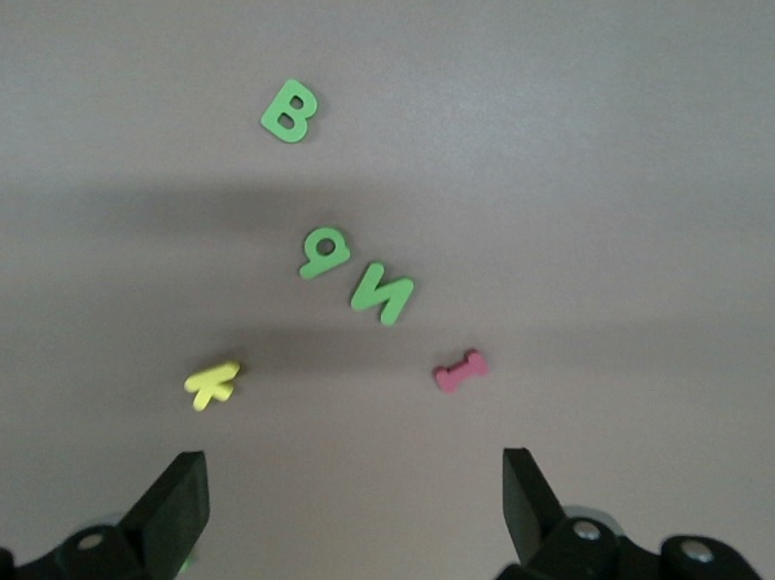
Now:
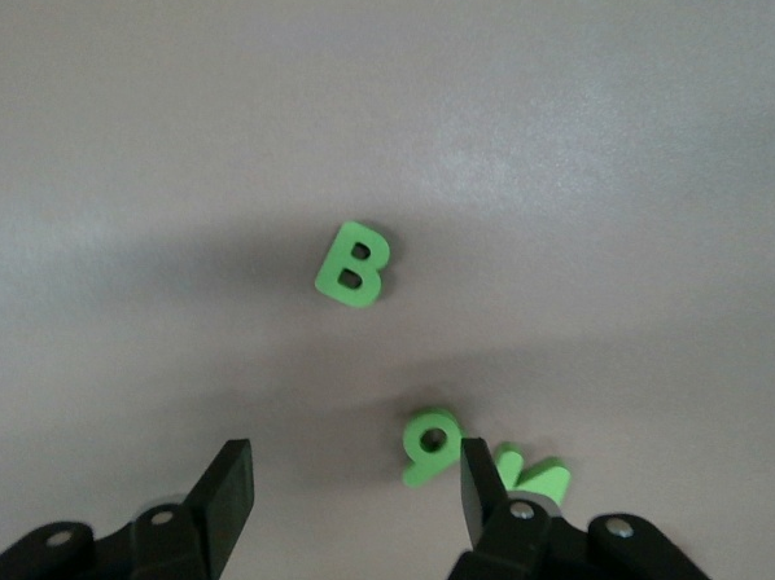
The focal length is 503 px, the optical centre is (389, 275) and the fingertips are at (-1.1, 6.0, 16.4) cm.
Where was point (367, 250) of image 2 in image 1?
[302, 102]
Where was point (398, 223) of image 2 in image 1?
[328, 88]
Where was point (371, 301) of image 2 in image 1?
[298, 139]
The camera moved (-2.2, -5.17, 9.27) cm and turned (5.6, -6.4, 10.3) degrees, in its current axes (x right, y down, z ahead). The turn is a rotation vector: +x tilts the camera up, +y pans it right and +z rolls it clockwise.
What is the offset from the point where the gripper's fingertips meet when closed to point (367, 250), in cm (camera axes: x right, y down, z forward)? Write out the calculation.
Match in image 1: (302, 102)
Lens distortion: small
Without the rotation = (302, 102) rotated by (-5.6, 6.4, -10.3) degrees = (336, 170)
Disparity in y = 170 − 250 = -80 px
Pixels from centre = 170 − 275 = -105 px
Depth = (focal length × move down − pixels from centre × move ahead) ÷ disparity = (503 × (-5.17) − (-105) × 9.27) ÷ (-80) = (-2600.51 − (-973.35)) ÷ (-80) = -1627.16 ÷ (-80) = 20.3 cm
Right of the camera = (x − centre x) × depth ÷ focal length = (367 − 389) × 20.3 ÷ 503 = -0.9 cm
Down from the camera = (y − centre y) × depth ÷ focal length = (250 − 275) × 20.3 ÷ 503 = -1.0 cm
Offset = (right, down, depth) − fingertips = (-0.9, -1.0, 20.3) − (-1.1, 6.0, 16.4) = (0.2, -7.0, 3.9) cm
Would the fingertips close on that exact spot? no
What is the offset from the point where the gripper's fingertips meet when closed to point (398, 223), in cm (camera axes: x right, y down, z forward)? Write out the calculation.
Match in image 1: (328, 88)
Lens distortion: small
Without the rotation = (328, 88) rotated by (-5.6, 6.4, -10.3) degrees = (358, 152)
Disparity in y = 152 − 223 = -71 px
Pixels from centre = 152 − 275 = -123 px
Depth = (focal length × move down − pixels from centre × move ahead) ÷ disparity = (503 × (-5.17) − (-123) × 9.27) ÷ (-71) = (-2600.51 − (-1140.21)) ÷ (-71) = -1460.3 ÷ (-71) = 20.6 cm
Right of the camera = (x − centre x) × depth ÷ focal length = (398 − 389) × 20.6 ÷ 503 = 0.4 cm
Down from the camera = (y − centre y) × depth ÷ focal length = (223 − 275) × 20.6 ÷ 503 = -2.1 cm
Offset = (right, down, depth) − fingertips = (0.4, -2.1, 20.6) − (-1.1, 6.0, 16.4) = (1.5, -8.1, 4.2) cm
Would the fingertips close on that exact spot? no
